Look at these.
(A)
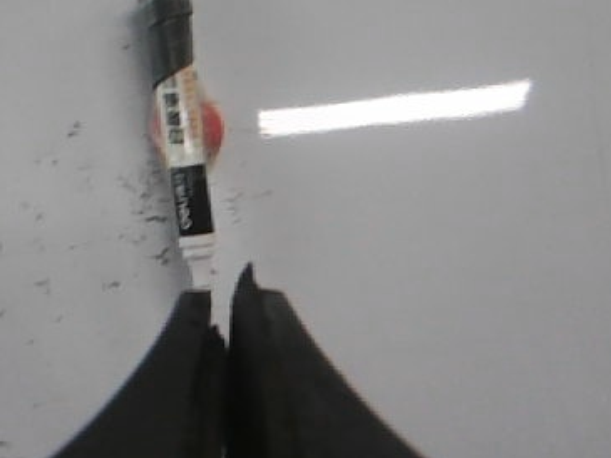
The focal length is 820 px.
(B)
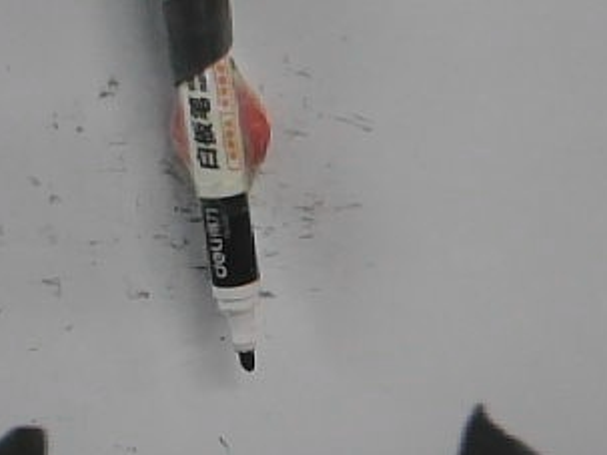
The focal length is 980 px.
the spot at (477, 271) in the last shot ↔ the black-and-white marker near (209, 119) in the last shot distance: 10.5 cm
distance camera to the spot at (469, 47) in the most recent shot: 30.0 cm
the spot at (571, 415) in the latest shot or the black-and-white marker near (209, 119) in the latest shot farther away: The spot at (571, 415) in the latest shot
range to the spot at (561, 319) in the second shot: 32.8 cm
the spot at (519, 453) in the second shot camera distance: 11.0 cm
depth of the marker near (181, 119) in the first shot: 31.3 cm
